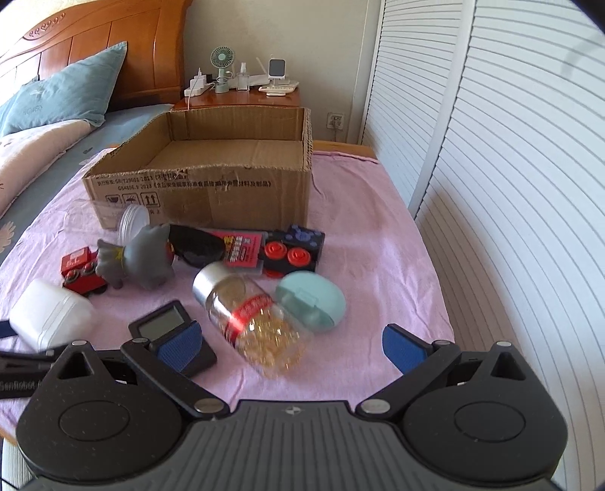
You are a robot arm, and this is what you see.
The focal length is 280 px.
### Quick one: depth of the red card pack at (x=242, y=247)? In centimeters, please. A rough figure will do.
Approximately 27 cm.

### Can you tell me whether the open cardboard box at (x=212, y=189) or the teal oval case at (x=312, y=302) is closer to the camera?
Looks like the teal oval case.

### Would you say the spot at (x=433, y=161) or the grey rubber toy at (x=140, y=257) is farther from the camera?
Looks like the spot at (x=433, y=161).

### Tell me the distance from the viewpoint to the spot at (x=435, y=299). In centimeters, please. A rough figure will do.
24 cm or so.

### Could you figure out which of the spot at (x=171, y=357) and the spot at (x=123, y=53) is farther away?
The spot at (x=123, y=53) is the farther one.

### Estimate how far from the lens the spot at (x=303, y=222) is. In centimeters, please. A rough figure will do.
Around 29 cm.

